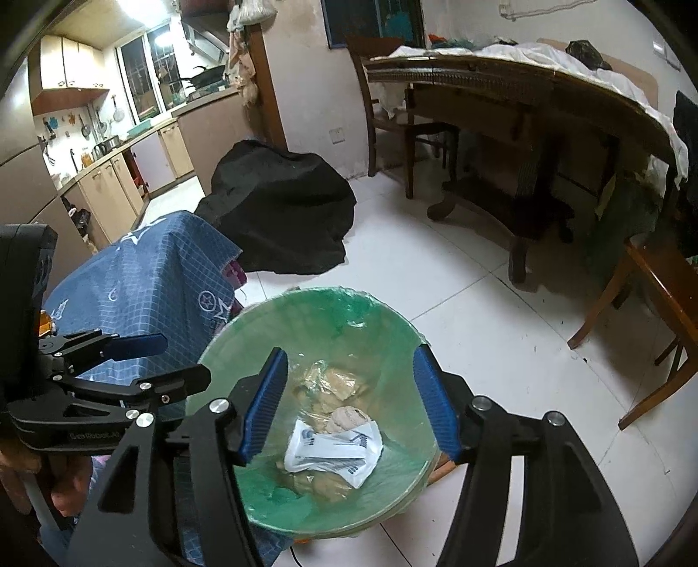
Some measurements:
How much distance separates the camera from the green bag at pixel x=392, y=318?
25.3cm
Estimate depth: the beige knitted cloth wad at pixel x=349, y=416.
29.0cm
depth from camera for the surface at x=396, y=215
126.8cm
